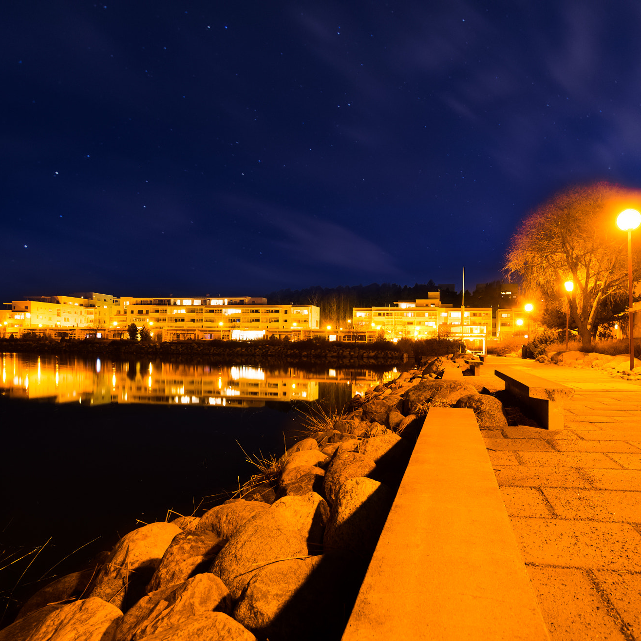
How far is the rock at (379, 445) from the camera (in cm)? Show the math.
Edges: (357, 451), (402, 441)
Actual size ≈ 43.9 cm
Size in pixels = √((402 - 357)² + (451 - 441)²) = 46 px
Focal length ≈ 450 px
Distance from the camera = focal length × actual size / size in pixels = 450 × 43.9 / 46 = 429.5 cm
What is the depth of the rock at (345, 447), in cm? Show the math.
Edges: (324, 451), (361, 441)
Actual size ≈ 44.9 cm
Size in pixels = √((361 - 324)² + (451 - 441)²) = 38 px
Distance from the camera = focal length × actual size / size in pixels = 450 × 44.9 / 38 = 531.7 cm
